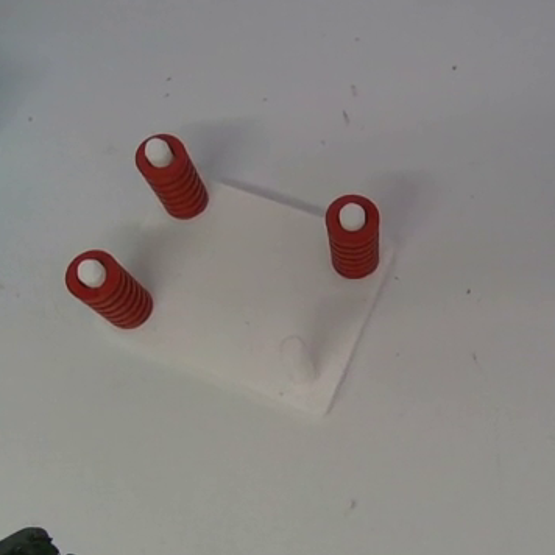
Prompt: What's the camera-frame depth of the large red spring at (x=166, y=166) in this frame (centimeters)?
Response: 35.6

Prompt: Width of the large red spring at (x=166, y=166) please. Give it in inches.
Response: 1.1

